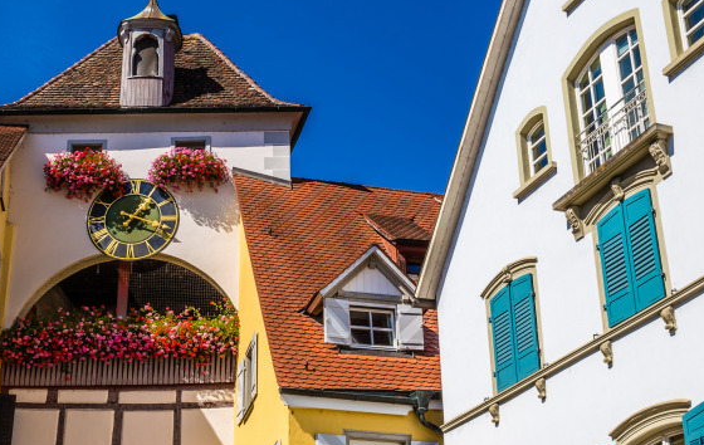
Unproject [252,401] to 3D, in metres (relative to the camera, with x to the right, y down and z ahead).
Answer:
(-1.76, 3.15, 20.96)

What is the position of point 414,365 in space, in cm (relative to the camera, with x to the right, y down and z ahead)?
(103, 237, 1985)

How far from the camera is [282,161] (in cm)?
2611

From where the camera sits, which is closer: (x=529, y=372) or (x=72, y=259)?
(x=529, y=372)

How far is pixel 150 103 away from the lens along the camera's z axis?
1046 inches

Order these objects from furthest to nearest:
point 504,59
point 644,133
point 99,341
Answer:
point 99,341 > point 504,59 > point 644,133

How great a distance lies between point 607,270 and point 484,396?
3369 mm

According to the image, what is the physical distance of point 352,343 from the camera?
20021mm

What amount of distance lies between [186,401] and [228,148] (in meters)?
6.00

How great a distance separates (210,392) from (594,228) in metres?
10.9

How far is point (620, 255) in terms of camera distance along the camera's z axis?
44.8 ft

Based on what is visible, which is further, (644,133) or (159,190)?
(159,190)

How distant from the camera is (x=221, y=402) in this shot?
23.0m

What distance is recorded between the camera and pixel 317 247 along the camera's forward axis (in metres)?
23.2

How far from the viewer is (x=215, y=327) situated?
23397 millimetres

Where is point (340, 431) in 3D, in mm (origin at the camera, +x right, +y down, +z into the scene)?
(-184, 3206, 18257)

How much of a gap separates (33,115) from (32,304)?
442 cm

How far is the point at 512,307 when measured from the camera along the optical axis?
52.2 feet

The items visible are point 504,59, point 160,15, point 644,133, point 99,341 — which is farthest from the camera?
point 160,15

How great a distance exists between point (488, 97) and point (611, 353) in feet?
17.4

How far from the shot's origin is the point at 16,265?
24.2 metres

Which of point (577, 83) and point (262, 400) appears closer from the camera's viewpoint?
point (577, 83)

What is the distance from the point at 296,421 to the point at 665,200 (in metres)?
7.37
